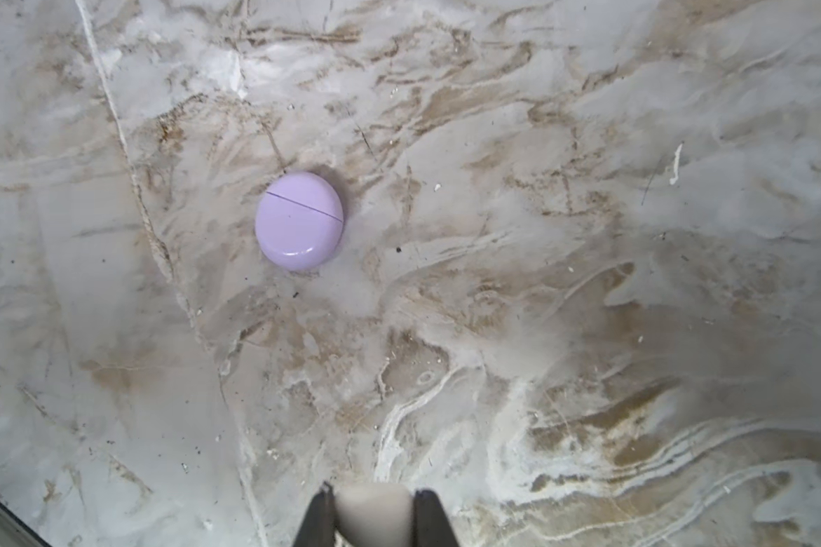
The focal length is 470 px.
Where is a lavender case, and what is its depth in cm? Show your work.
Pixel: (299, 221)
Endpoints: (256, 214), (344, 228)
Apparent size = √((344 − 256)² + (228 − 214)²) = 89 px
Actual size ≈ 4.9 cm
Distance = focal length × actual size / apparent size = 470 × 4.9 / 89 = 25.9 cm
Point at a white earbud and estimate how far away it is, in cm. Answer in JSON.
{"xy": [369, 522], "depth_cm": 8.4}
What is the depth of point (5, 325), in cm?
32.3
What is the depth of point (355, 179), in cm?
26.4
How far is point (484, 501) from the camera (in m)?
0.217
